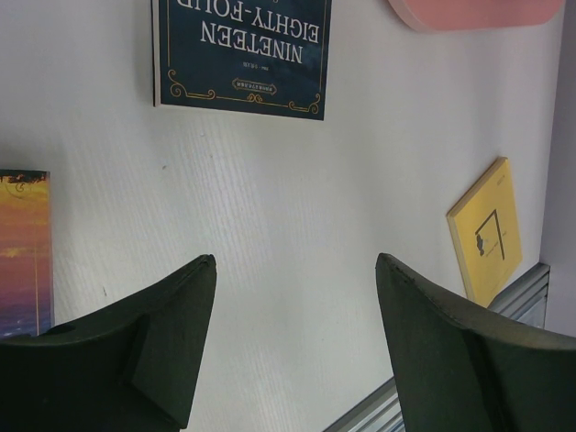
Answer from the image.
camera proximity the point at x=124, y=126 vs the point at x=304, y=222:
the point at x=124, y=126
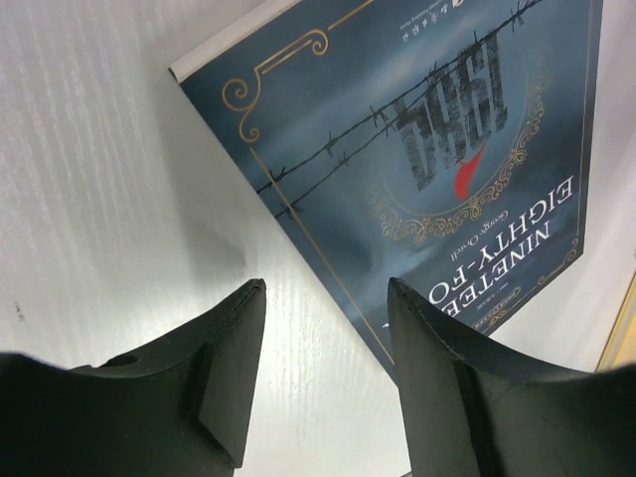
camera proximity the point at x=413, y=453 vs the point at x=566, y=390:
the point at x=566, y=390
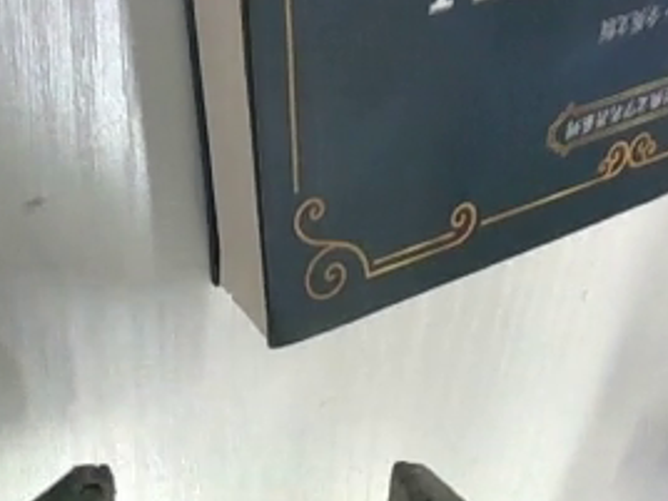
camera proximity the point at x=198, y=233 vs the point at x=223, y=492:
the point at x=198, y=233
